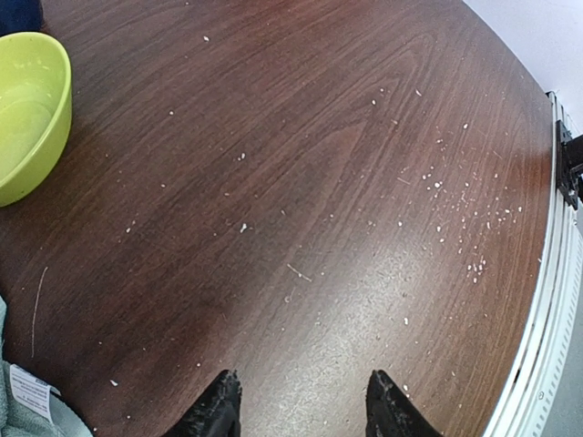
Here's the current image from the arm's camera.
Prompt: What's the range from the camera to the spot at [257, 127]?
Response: Relative to the camera, the spot at [257, 127] sits at a depth of 20 centimeters.

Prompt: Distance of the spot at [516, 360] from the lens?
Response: From the lens, the spot at [516, 360] is about 24 centimeters away.

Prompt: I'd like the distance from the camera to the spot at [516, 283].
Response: In this image, the depth of the spot at [516, 283] is roughly 26 centimeters.

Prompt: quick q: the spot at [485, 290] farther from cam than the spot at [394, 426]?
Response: yes

